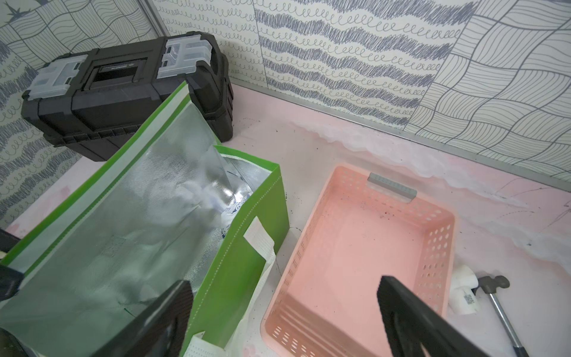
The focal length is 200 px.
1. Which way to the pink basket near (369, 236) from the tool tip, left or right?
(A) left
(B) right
B
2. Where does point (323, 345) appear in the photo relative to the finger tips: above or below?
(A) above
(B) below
B
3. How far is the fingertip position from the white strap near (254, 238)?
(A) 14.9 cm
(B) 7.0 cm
A
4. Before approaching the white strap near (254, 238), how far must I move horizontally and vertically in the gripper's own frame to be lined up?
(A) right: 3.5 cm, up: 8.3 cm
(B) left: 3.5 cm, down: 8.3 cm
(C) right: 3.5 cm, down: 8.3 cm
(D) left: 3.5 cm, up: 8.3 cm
B
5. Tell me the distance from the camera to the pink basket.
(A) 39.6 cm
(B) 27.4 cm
A
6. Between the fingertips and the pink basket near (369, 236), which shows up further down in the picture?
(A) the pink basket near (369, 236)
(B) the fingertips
B
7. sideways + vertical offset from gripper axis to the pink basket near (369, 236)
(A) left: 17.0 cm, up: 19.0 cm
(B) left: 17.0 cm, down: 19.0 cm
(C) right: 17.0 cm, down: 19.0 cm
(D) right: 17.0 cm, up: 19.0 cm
C
